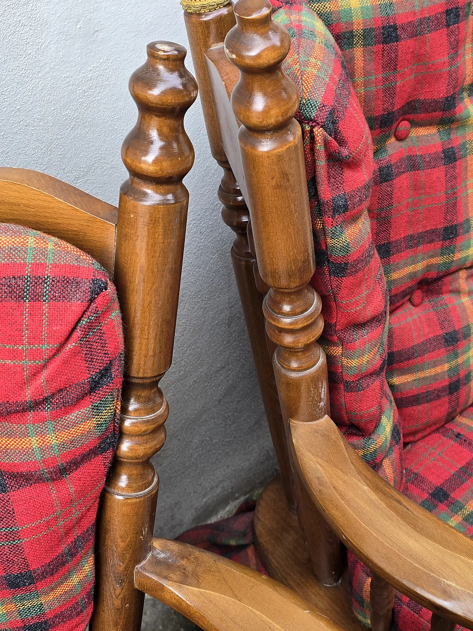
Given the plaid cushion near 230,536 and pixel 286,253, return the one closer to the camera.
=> Of the plaid cushion near 230,536 and pixel 286,253, the one in front from the camera's view is pixel 286,253.
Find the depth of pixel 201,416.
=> In camera coordinates, pixel 201,416 has a depth of 1314 mm.
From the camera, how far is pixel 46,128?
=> The range from the camera to pixel 46,128 is 963 mm.
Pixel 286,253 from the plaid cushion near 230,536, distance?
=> The segment joining pixel 286,253 and the plaid cushion near 230,536 has a length of 592 mm.
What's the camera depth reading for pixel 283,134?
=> The distance from the camera to pixel 283,134 comes out to 744 mm.
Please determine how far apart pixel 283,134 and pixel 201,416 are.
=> The distance separating pixel 283,134 and pixel 201,416 is roughly 642 mm.
